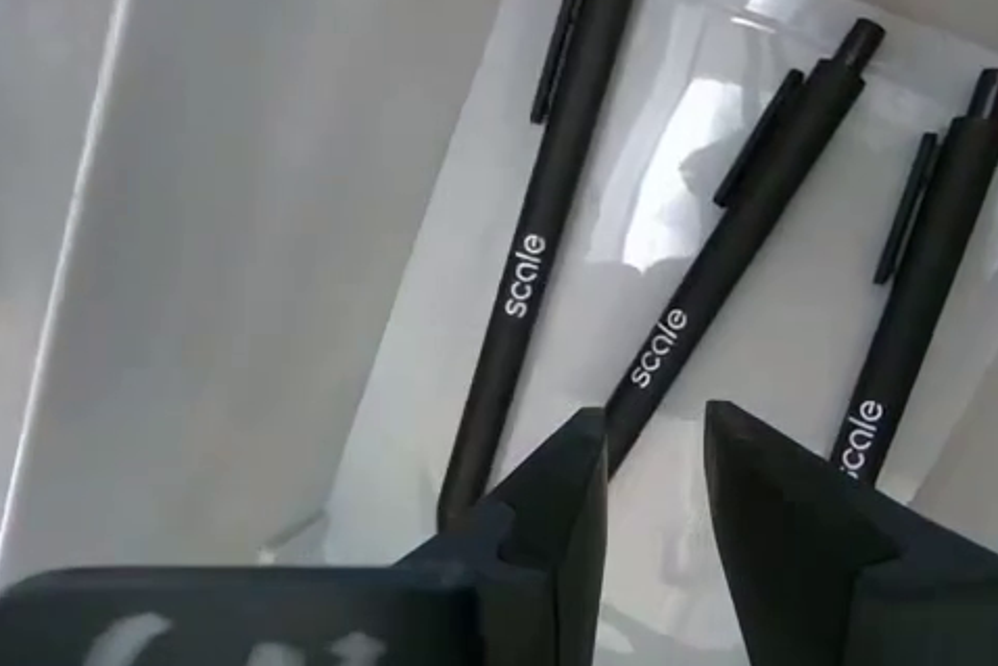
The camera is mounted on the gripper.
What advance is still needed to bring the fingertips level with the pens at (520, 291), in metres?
0.047 m

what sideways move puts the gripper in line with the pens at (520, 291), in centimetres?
2.5 cm left

